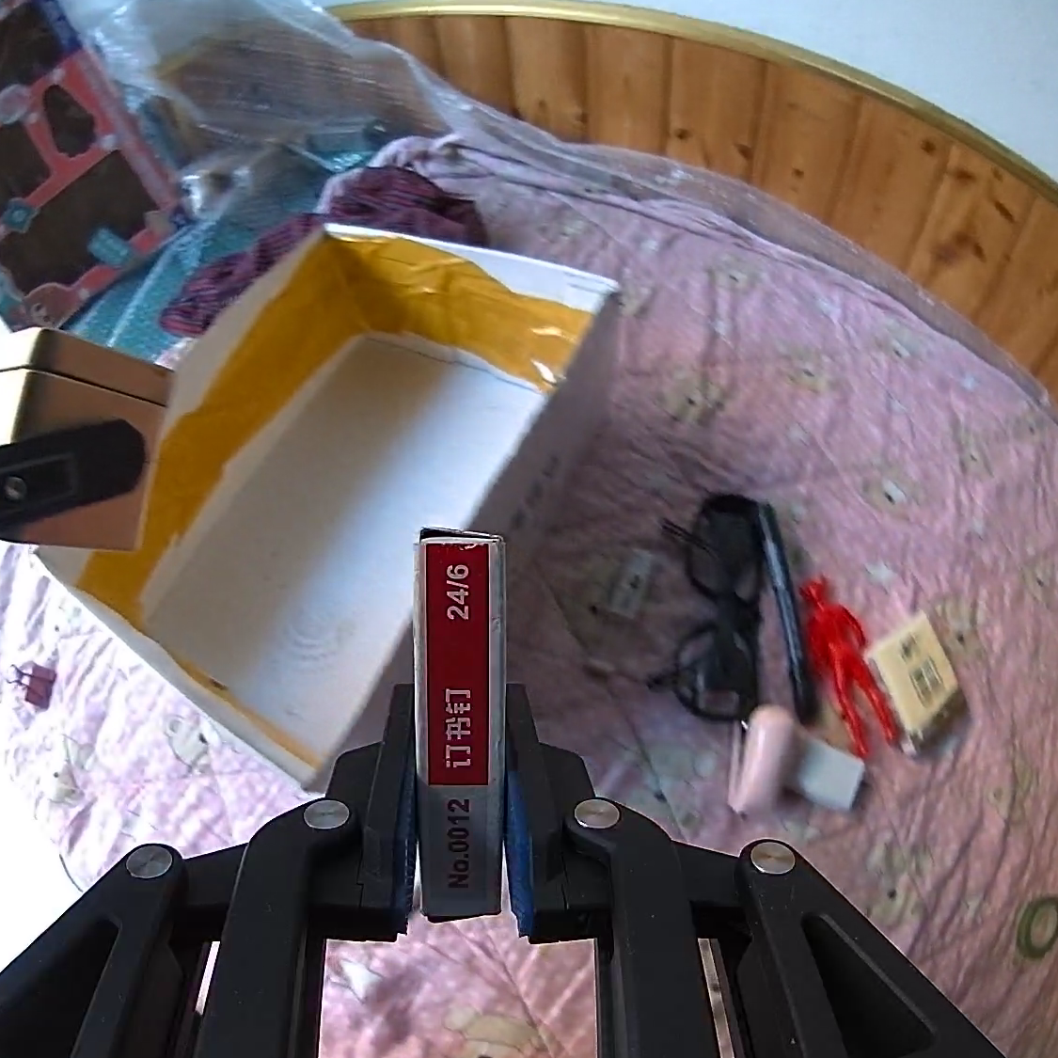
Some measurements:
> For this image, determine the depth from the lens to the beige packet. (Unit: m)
0.26 m
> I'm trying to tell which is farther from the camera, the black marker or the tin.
The black marker
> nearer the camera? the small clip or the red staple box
The red staple box
